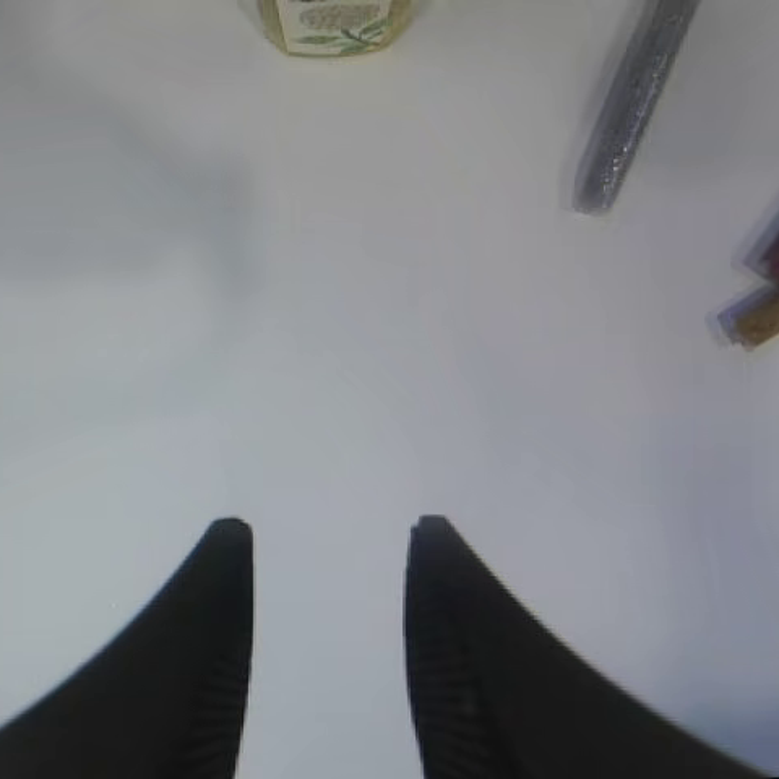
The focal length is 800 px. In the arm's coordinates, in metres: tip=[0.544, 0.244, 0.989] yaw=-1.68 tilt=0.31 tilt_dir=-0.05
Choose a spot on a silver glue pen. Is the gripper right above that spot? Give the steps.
Silver glue pen: at (633, 103)
Spot straight below the gripper: (332, 417)
Gap right in the image ≈ 0.120 m
Gap up in the image ≈ 0.130 m
Image right, in the arm's axes = (cos(yaw), sin(yaw)) = (cos(-1.68), sin(-1.68)) = (-0.109, -0.994)
Image up, in the arm's axes = (-sin(yaw), cos(yaw)) = (0.994, -0.109)
Move = gap right × image right + gap up × image up = 0.120 × (-0.109, -0.994) + 0.130 × (0.994, -0.109) = (0.116, -0.133) m
Target = tip + move = (0.544, 0.244) + (0.116, -0.133) = (0.660, 0.111) m
Distance to move = √(0.116² + (-0.133)²) = 0.176 m
Lined up (within 0.02 m)? 0.176 ≥ 0.02, so no
